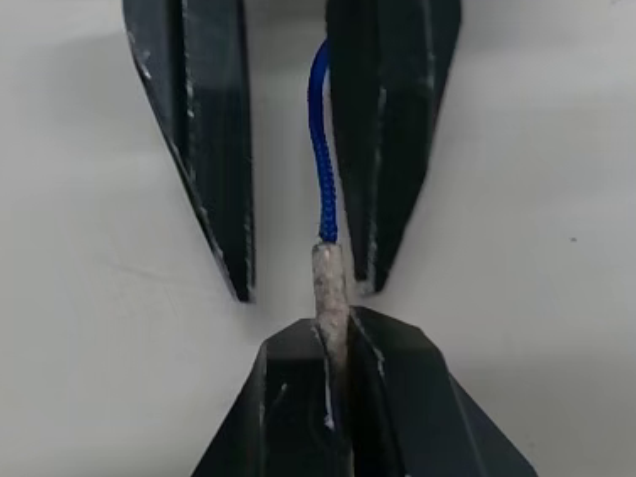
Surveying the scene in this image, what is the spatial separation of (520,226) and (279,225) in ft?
0.141

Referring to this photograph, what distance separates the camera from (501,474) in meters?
0.067

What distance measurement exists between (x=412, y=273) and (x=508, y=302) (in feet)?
0.058

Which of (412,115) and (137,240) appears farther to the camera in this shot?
(137,240)

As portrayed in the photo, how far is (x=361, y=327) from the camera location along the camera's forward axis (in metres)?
0.091

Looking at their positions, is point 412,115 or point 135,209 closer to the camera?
point 412,115

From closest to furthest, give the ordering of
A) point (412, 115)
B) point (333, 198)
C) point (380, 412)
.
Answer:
point (380, 412), point (412, 115), point (333, 198)

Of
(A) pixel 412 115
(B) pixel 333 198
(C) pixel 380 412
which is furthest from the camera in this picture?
(B) pixel 333 198

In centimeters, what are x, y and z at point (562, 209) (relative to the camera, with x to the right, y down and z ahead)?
(4.4, -0.5, 12.3)

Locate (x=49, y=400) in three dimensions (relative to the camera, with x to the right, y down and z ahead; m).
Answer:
(-0.046, 0.028, 0.108)

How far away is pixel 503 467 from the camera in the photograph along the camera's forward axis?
0.068 m

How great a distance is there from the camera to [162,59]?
0.092 m

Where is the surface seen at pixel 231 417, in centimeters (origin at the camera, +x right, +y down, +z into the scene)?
(-1.0, 2.1, 7.7)

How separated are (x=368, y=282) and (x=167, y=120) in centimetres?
4.0

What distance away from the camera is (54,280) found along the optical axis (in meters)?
0.115

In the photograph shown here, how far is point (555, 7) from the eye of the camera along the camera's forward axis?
0.137 m

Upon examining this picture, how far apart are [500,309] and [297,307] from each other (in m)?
0.035

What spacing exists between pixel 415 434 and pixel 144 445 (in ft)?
0.184

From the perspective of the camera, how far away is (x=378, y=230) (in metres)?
0.101

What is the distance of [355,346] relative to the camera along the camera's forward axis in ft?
0.301

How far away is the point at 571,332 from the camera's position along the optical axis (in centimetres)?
11.7

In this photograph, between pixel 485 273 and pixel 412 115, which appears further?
pixel 485 273

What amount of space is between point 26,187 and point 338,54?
0.062 meters
